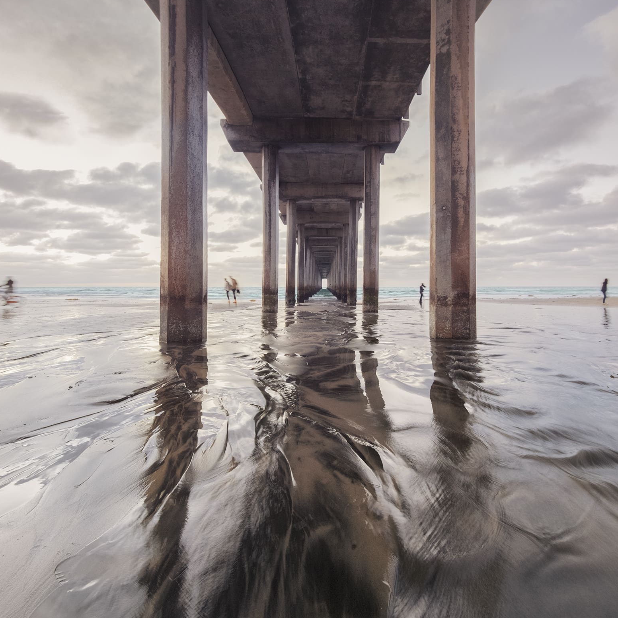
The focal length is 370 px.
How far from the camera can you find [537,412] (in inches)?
86.6

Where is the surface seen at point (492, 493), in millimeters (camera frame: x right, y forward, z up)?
(656, 1359, -651)

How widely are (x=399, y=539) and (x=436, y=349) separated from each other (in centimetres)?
397

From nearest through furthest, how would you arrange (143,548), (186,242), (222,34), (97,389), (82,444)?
(143,548) → (82,444) → (97,389) → (186,242) → (222,34)

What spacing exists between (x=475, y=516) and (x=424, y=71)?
13076 mm

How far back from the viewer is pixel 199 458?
1.70 meters

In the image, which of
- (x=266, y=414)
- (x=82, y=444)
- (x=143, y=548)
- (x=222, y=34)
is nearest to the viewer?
(x=143, y=548)

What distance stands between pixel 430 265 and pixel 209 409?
4788 mm

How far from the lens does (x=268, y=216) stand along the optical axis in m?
15.8

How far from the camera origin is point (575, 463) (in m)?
1.56

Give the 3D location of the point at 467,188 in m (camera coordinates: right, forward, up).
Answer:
(2.47, 5.59, 1.88)

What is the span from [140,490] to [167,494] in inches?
4.7

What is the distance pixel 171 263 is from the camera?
579cm

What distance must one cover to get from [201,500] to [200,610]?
18.9 inches

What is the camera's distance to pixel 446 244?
5.76 metres

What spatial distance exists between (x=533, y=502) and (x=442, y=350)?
3.55 m

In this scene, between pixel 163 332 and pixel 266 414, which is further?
pixel 163 332

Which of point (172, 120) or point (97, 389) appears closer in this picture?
point (97, 389)

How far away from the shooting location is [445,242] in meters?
5.76

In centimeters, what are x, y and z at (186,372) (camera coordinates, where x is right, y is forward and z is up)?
(-112, 352, -56)

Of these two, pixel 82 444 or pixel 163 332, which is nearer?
pixel 82 444

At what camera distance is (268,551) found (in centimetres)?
108

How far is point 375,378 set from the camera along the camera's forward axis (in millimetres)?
3130
